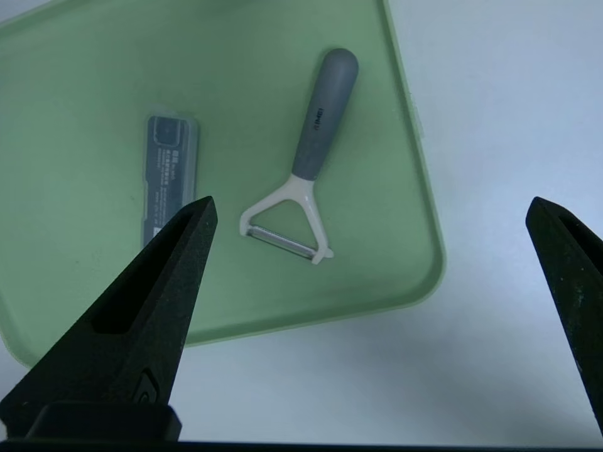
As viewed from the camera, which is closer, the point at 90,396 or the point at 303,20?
the point at 90,396

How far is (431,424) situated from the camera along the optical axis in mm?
306

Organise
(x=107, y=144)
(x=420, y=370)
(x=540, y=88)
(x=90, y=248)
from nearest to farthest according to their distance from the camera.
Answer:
(x=540, y=88) < (x=420, y=370) < (x=107, y=144) < (x=90, y=248)

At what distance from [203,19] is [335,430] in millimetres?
325

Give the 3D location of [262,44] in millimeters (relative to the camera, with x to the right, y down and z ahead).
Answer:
(-26, -124, 281)

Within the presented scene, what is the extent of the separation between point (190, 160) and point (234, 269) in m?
0.09

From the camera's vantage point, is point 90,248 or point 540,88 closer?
point 540,88

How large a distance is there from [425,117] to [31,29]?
11.71 inches

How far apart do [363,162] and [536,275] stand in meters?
0.14

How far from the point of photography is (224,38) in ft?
0.94

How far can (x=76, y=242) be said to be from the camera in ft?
1.15

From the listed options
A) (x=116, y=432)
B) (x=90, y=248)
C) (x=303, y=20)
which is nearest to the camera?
(x=116, y=432)

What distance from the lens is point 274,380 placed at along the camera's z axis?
0.33 m

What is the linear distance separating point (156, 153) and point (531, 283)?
0.915ft

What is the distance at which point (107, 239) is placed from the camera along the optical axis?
34.3 centimetres

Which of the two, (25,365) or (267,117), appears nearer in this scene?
(267,117)

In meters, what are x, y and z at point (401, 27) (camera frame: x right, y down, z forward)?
(0.065, -0.128, 0.259)

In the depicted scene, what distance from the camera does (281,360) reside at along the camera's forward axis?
1.073 ft

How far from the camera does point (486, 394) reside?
11.42 inches

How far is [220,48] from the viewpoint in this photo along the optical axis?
28.8 centimetres

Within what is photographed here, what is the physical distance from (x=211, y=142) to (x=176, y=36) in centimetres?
7.7

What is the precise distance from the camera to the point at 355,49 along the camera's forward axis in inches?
10.48

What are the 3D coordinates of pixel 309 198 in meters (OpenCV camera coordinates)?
(0.007, -0.019, 0.288)
